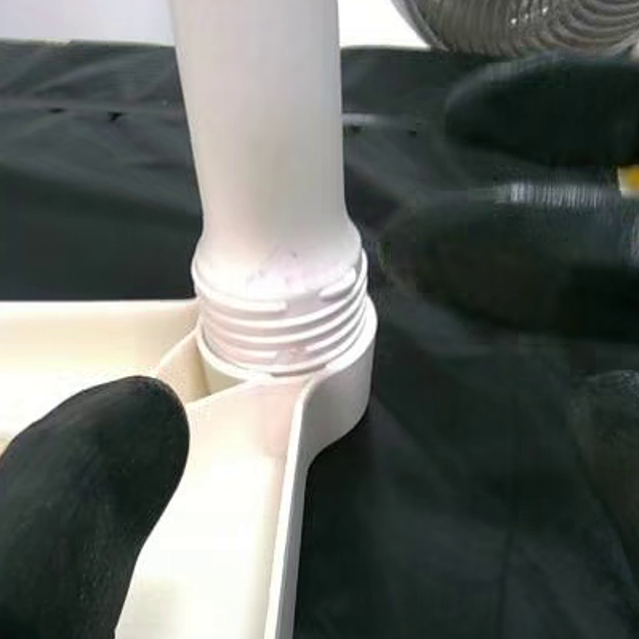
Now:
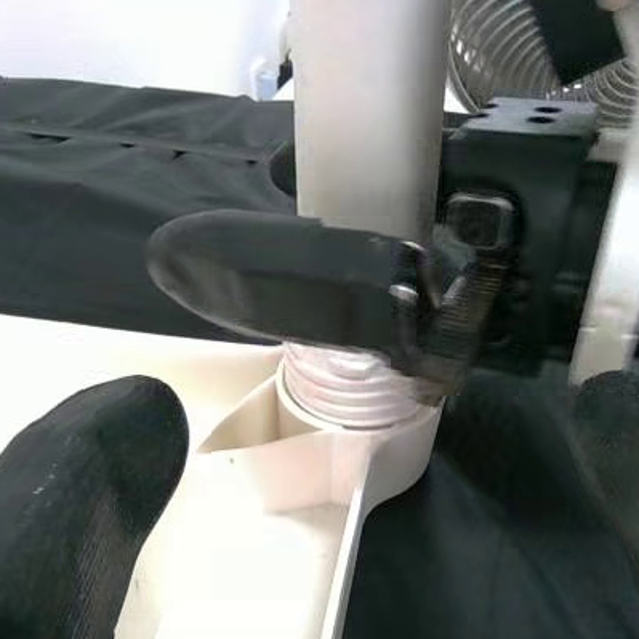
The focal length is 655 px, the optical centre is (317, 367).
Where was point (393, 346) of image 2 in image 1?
moved
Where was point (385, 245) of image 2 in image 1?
moved
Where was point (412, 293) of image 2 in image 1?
moved
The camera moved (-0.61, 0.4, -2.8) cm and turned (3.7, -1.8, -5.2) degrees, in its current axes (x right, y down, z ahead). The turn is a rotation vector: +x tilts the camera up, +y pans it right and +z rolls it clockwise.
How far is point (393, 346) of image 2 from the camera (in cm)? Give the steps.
Same point in image 1: it moved, so can't triangulate
Estimated depth: about 12.1 cm
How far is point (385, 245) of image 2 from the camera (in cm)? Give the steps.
Same point in image 1: it moved, so can't triangulate
Estimated depth: about 11.6 cm
